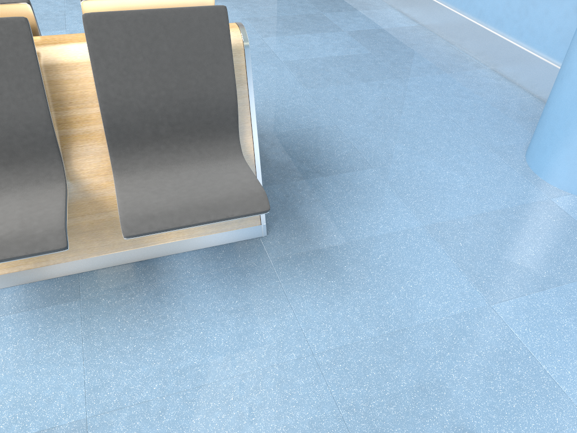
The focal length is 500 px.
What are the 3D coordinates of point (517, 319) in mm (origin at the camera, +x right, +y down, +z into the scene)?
(862, 389, 1881)

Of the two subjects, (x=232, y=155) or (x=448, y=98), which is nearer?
(x=232, y=155)

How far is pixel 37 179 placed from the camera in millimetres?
1757

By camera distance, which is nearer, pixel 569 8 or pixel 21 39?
pixel 21 39

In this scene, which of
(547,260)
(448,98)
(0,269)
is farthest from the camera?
(448,98)

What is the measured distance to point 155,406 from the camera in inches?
60.7

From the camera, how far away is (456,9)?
407 centimetres

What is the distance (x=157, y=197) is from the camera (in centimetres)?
170

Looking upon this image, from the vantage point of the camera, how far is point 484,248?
86.1 inches

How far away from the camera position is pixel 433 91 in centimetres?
342

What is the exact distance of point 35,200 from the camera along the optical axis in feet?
5.50

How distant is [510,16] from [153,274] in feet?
10.2

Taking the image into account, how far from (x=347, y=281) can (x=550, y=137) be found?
1.39 meters

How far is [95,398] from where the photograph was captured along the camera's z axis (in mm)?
1554

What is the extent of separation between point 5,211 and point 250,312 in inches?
35.0

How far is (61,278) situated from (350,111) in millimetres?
1961

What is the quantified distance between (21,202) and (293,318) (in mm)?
1016

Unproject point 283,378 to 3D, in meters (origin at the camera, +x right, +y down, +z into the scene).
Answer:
(-0.02, 0.53, 1.64)

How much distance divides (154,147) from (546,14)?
2.80 m

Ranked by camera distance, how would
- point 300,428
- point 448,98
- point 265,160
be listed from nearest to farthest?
point 300,428, point 265,160, point 448,98

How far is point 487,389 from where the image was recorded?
5.39 feet

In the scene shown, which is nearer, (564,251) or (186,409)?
(186,409)

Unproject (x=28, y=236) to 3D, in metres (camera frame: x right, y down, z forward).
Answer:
(-0.79, 0.06, 1.51)
